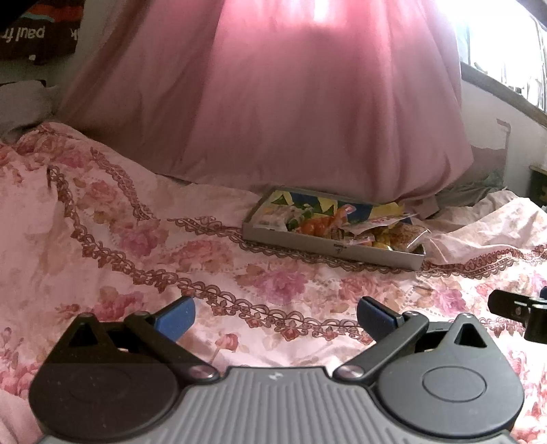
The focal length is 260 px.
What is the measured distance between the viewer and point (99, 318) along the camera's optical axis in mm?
269

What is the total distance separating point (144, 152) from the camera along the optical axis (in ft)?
2.68

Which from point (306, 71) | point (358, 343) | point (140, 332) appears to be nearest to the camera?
point (140, 332)

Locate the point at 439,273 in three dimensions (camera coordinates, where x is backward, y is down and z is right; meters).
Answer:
(-0.430, 0.075, 0.327)

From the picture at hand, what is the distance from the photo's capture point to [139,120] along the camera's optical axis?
755 mm

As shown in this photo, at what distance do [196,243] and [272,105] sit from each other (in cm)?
50.4

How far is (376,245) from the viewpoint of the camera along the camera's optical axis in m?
0.45

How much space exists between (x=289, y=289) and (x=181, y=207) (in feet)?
1.16

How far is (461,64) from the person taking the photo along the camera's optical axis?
1.914ft

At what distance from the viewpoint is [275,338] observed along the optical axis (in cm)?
29.2

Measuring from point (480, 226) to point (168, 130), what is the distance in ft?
3.34

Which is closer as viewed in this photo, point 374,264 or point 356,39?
point 374,264

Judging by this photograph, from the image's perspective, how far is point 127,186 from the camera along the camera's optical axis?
501 mm

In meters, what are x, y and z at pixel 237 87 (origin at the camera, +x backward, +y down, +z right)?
(-0.672, -0.454, -0.119)

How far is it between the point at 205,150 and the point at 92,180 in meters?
0.42

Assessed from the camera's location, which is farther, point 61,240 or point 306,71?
point 306,71

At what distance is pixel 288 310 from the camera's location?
341 mm

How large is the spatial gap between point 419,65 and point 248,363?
83.7 cm

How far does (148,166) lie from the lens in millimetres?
814

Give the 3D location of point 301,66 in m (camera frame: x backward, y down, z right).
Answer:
(-0.658, -0.531, 0.078)

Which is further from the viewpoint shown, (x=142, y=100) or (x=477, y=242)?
(x=142, y=100)

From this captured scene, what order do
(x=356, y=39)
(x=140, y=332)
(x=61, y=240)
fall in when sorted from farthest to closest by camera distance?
(x=356, y=39)
(x=61, y=240)
(x=140, y=332)

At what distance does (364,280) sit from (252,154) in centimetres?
54.6
